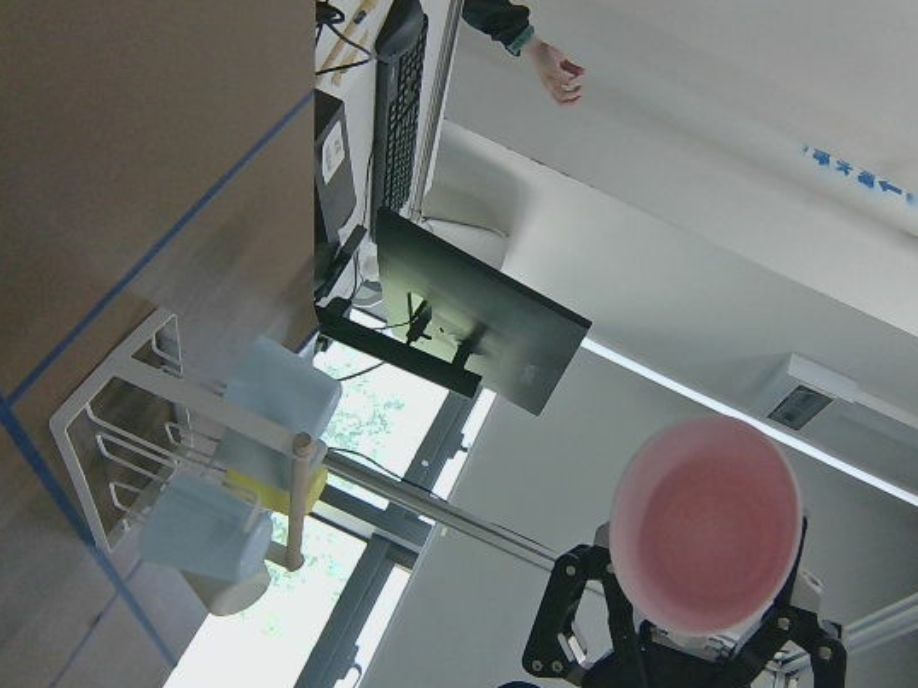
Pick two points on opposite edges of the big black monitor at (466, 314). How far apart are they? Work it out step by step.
Real size ≈ 31.3 cm
Endpoints: (379, 266), (563, 369)
Size in pixels = √((563 − 379)² + (369 − 266)²) = 211 px
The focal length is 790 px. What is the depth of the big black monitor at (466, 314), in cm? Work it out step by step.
Distance from the camera = focal length × real size ÷ size in pixels = 790 × 31.3 ÷ 211 = 117.2 cm
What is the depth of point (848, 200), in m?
2.477
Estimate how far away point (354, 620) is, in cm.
256.5
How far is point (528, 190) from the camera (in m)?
2.501
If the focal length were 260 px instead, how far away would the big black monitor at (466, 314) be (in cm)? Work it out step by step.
Distance from the camera = focal length × real size ÷ size in pixels = 260 × 31.3 ÷ 211 = 38.6 cm
